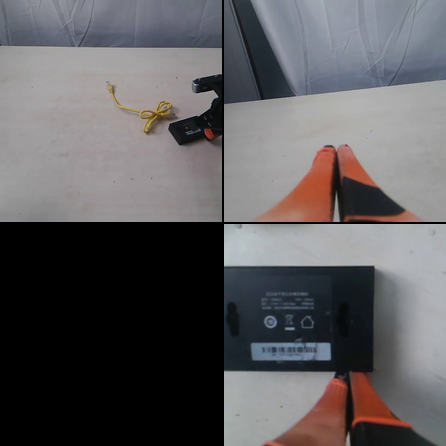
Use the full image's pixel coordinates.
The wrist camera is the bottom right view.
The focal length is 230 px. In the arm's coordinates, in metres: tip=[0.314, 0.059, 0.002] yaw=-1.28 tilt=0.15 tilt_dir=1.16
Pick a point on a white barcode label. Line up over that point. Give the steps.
White barcode label: pixel (290, 352)
Spot straight below the gripper: (353, 371)
Gap right in the picture ≈ -0.030 m
Gap up in the picture ≈ 0.019 m
Picture right, in the arm's axes = (cos(yaw), sin(yaw)) = (cos(-1.28), sin(-1.28)) = (0.287, -0.958)
Picture up, in the arm's axes = (-sin(yaw), cos(yaw)) = (0.958, 0.287)
Move = gap right × picture right + gap up × picture up = -0.030 × (0.287, -0.958) + 0.019 × (0.958, 0.287) = (0.010, 0.034) m
New position = tip + move = (0.314, 0.059) + (0.010, 0.034) = (0.324, 0.093) m
Distance to move = √(0.010² + 0.034²) = 0.035 m
Lined up before moving (within 0.02 m)? 0.035 ≥ 0.02, so no
